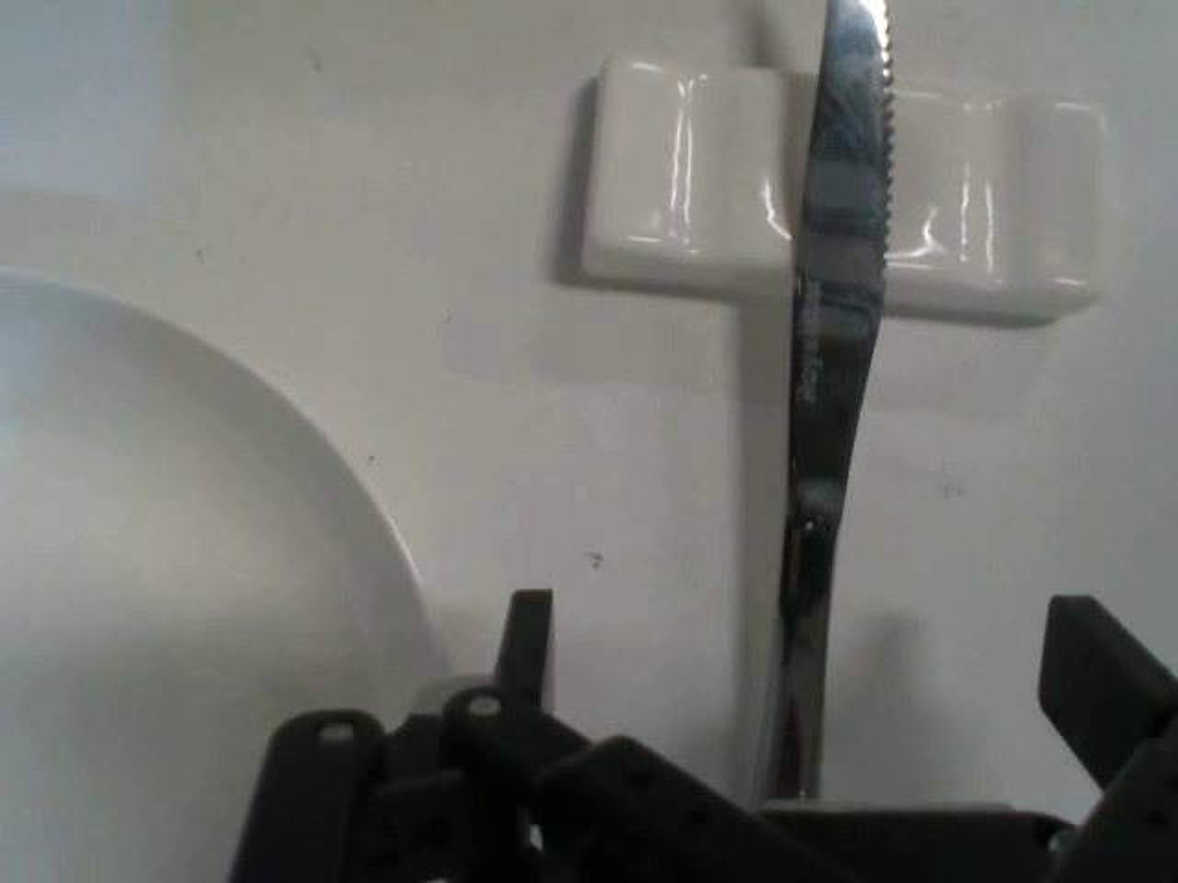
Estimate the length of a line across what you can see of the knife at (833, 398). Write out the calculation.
Actual size ≈ 1.4 cm
Opposite edges: (790, 396), (862, 400)
Size in the image = √((862 − 790)² + (400 − 396)²) = 72 px
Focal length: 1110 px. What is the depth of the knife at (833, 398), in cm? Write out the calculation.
Distance from the camera = focal length × actual size / size in the image = 1110 × 1.4 / 72 = 21.6 cm
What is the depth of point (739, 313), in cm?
22.8
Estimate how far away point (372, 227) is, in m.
0.226
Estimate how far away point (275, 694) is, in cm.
21.3
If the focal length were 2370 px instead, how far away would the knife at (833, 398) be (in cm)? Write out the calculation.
Distance from the camera = focal length × actual size / size in the image = 2370 × 1.4 / 72 = 46.1 cm
